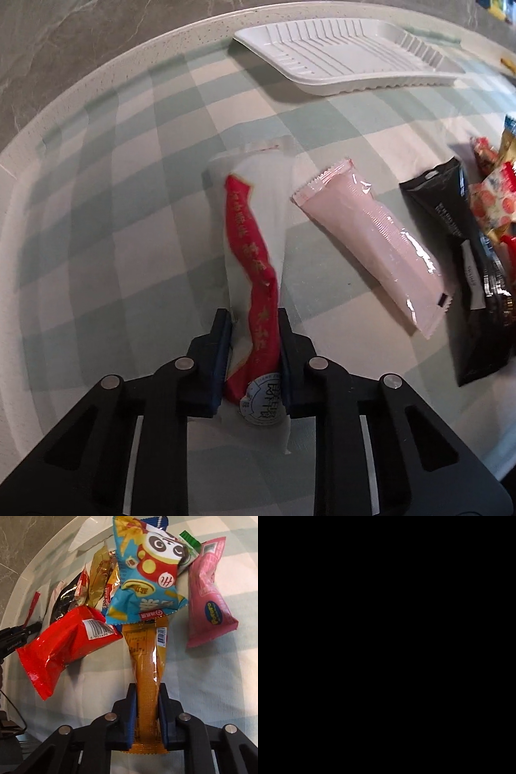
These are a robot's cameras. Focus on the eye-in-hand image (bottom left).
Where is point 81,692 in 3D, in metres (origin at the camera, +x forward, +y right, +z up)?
(0.164, -0.056, -0.054)

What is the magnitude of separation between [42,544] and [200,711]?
65.2cm

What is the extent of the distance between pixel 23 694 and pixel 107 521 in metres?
0.462

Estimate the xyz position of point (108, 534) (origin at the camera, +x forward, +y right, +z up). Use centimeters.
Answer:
(23.7, -4.6, 21.2)

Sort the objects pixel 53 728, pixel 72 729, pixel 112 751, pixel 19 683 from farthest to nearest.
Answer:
pixel 19 683 → pixel 53 728 → pixel 112 751 → pixel 72 729

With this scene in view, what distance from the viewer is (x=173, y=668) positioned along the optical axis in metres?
0.115

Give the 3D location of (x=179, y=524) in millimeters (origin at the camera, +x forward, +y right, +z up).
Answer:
(162, 67, 178)

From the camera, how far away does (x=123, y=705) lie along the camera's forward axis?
0.092 metres

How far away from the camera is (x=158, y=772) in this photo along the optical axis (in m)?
0.094

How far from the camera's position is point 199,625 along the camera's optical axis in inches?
3.75

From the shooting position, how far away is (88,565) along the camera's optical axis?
0.246 m

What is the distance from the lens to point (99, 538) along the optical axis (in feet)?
0.796

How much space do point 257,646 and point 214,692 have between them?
0.049 metres

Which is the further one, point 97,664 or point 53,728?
point 53,728

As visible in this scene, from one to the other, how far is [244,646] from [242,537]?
5.35 inches

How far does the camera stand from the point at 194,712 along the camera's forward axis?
0.097 m

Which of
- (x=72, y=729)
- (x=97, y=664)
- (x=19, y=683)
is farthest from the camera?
(x=19, y=683)

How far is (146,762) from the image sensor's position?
0.103 metres

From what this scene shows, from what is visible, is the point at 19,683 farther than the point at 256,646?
Yes

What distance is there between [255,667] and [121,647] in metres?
0.119

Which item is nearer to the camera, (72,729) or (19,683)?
(72,729)

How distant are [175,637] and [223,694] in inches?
2.36

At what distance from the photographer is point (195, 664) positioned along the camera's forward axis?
0.107 meters
